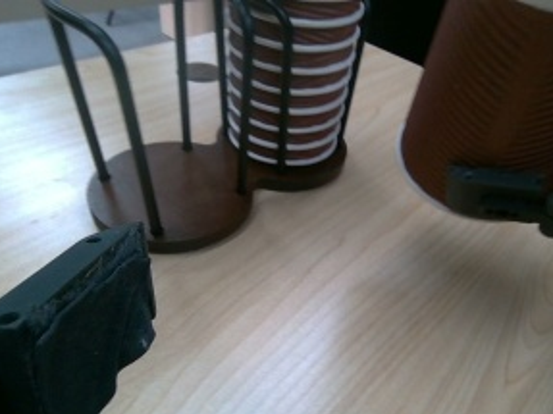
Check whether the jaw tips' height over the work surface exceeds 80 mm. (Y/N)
Y
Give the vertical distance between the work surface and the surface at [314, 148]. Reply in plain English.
The surface at [314, 148] is 32 mm above the work surface.
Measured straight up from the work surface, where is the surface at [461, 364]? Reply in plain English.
Measured up from the work surface, the surface at [461, 364] is at 0 mm.
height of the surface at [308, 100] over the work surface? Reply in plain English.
The surface at [308, 100] is 70 mm above the work surface.
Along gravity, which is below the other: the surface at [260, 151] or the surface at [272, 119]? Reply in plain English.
Of the surface at [260, 151] and the surface at [272, 119], the surface at [260, 151] is lower.
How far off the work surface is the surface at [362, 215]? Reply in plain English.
Measured up from the work surface, the surface at [362, 215] is at 0 mm.
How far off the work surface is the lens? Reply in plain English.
The camera is 197 mm above the work surface.
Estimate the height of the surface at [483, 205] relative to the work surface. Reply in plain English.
Relative to the work surface, the height of the surface at [483, 205] is 92 mm.
